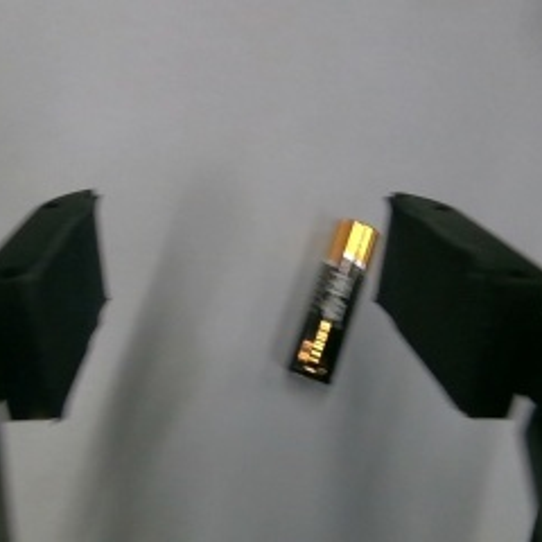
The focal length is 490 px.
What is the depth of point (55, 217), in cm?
9.4
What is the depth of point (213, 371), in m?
0.145
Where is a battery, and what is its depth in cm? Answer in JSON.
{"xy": [355, 235], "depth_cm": 14.6}
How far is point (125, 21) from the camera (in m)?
0.163
